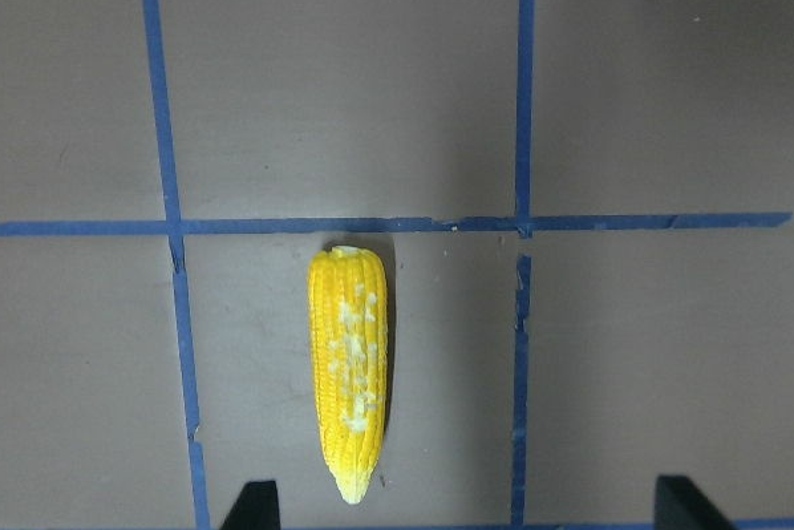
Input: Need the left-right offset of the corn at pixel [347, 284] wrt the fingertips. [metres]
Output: left by 0.056 m
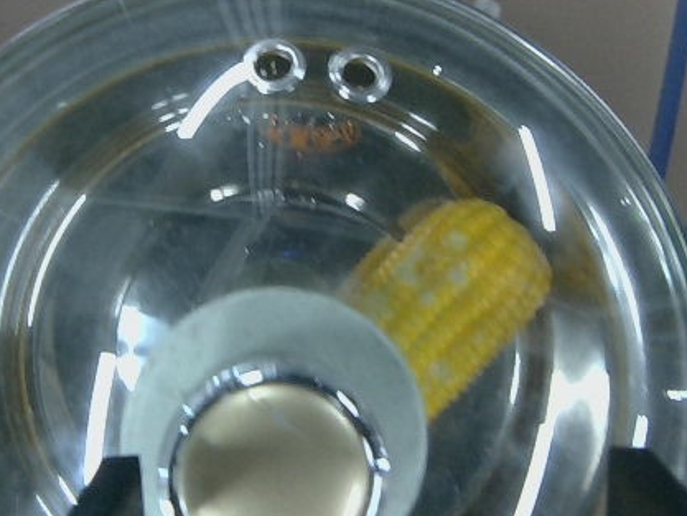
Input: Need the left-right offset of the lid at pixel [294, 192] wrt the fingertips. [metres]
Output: left by 0.020 m
